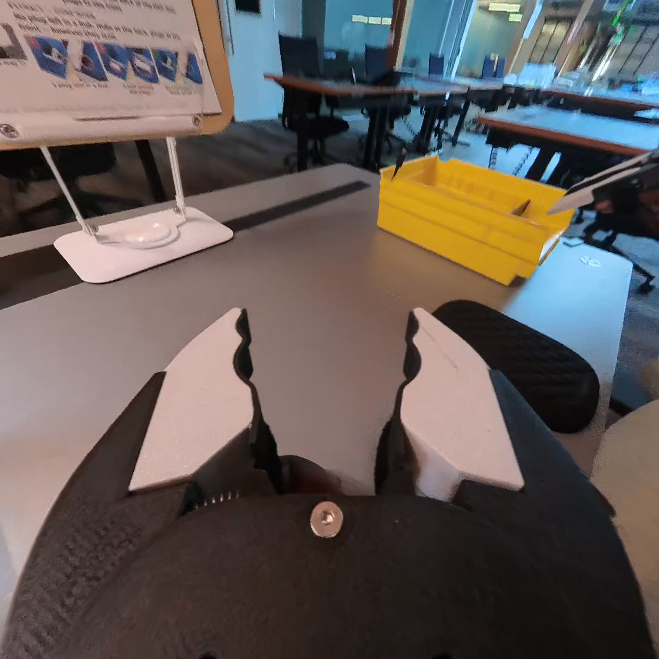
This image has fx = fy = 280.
What's the depth of point 643,232 in this frame? No need to be exact.
152 cm
20 cm: is point 105,361 farther than that from the camera?
yes
Compare the depth of point 243,603 and point 91,138. Which is farther?
point 91,138
Estimate the distance between the camera and point 75,253. No need to be exact.
40 cm
